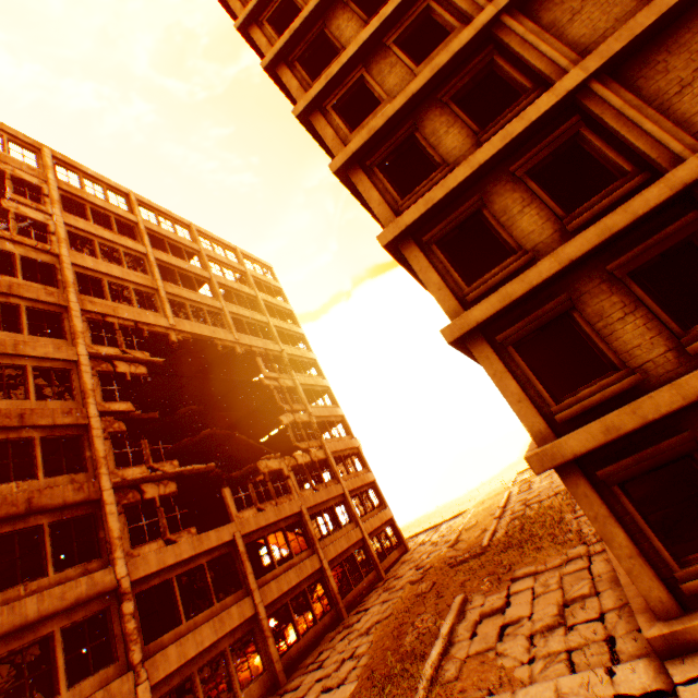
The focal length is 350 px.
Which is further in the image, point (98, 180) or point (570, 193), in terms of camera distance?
point (98, 180)

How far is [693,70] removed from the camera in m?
6.74

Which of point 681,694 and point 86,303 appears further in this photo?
point 86,303

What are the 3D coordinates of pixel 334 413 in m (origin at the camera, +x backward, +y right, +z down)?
(-29.81, -1.26, 5.54)

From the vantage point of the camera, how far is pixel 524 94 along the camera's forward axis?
8.30 m

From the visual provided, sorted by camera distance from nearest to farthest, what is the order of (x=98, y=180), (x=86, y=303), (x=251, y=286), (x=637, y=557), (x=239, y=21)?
(x=637, y=557), (x=239, y=21), (x=86, y=303), (x=98, y=180), (x=251, y=286)

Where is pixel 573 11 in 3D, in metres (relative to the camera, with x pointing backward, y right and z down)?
(-7.98, 5.12, -7.72)

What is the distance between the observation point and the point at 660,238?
650cm

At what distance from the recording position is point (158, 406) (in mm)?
27812

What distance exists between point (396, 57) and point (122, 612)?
19.0 m

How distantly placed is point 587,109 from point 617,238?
2935 mm

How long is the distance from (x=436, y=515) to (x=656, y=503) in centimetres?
4071

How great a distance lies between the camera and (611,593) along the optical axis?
796 centimetres

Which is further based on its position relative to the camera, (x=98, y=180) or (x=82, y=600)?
(x=98, y=180)

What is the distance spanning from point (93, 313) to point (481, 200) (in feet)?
58.6

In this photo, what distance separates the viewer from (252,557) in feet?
89.4

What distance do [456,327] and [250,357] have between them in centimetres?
2894

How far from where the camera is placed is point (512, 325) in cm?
764

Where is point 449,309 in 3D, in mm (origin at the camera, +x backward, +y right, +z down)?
(-8258, 2387, -942)

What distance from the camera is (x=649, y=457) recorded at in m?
6.12

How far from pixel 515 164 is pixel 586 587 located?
33.9ft

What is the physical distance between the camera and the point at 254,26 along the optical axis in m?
13.6

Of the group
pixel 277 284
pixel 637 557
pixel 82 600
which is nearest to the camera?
pixel 637 557
